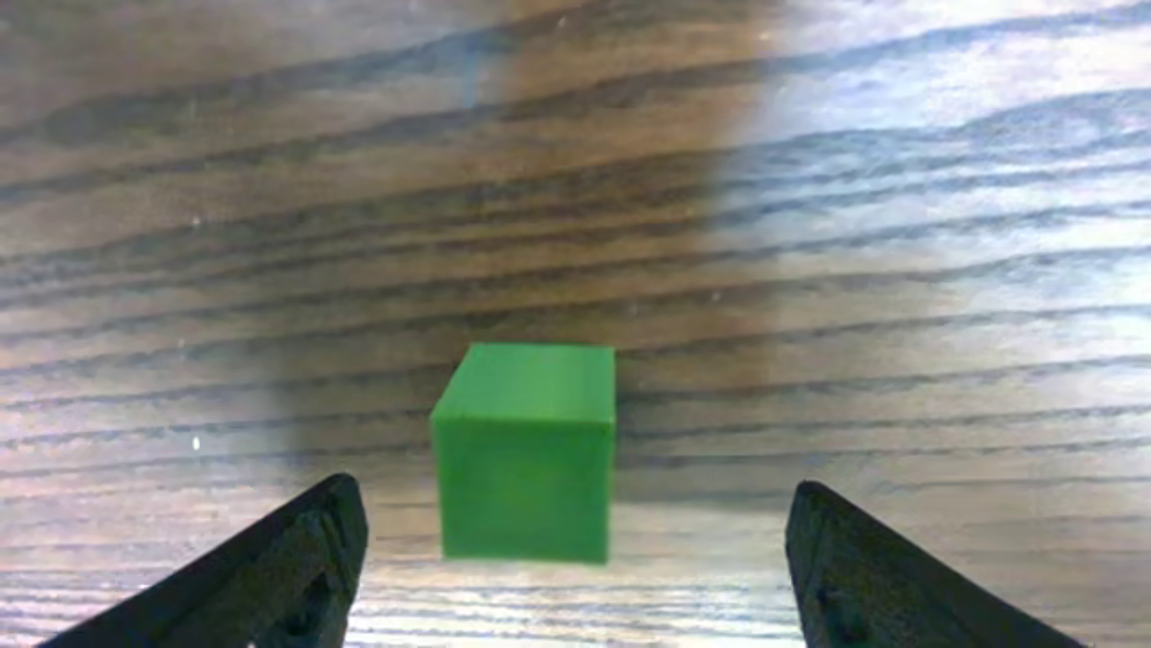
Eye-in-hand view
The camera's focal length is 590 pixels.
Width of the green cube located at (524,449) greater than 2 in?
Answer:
nope
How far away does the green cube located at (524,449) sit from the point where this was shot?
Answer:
84 mm
